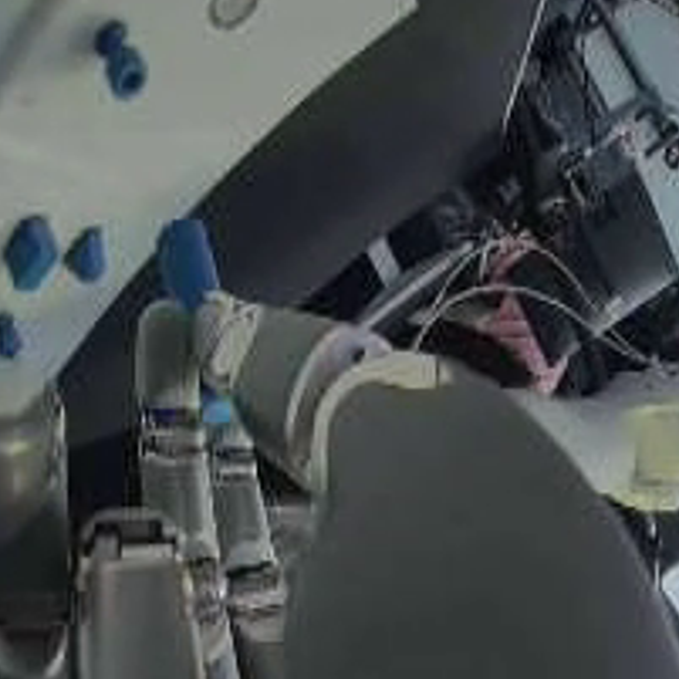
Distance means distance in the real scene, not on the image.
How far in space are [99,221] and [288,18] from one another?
12.1 cm

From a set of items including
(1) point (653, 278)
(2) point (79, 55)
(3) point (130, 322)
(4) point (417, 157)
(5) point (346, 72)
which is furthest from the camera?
(1) point (653, 278)

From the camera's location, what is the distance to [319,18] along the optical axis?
214 millimetres

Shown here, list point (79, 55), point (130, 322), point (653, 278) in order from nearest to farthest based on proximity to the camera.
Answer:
point (79, 55), point (130, 322), point (653, 278)

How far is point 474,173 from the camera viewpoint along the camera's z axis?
674mm

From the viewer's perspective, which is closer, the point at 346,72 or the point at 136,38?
the point at 136,38

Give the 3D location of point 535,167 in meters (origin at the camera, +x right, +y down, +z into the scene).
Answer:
(0.252, -0.190, 0.567)

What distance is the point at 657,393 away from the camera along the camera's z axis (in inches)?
15.93

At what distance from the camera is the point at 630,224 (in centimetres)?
132.7

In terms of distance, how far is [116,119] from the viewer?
17.4 centimetres

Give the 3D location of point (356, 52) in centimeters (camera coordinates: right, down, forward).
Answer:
(1.0, -13.8, 26.1)

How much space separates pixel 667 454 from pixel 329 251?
42.6 centimetres

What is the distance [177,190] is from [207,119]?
47 mm

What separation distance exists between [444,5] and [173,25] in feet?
0.609

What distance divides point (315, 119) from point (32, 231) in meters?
0.186

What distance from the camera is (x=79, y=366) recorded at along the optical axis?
1.129ft

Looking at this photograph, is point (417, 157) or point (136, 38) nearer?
point (136, 38)

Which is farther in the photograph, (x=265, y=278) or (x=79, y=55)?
(x=265, y=278)

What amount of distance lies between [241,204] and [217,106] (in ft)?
0.374

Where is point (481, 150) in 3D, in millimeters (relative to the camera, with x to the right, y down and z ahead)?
(191, -214, 607)

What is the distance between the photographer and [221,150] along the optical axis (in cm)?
25.4

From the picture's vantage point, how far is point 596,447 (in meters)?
0.383

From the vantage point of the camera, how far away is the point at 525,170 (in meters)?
0.583
